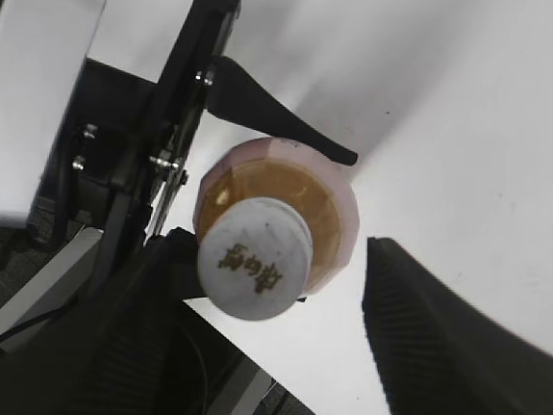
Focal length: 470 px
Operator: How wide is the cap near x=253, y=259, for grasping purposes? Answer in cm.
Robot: 3.0
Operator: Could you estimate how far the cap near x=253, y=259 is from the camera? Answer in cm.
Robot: 11.5
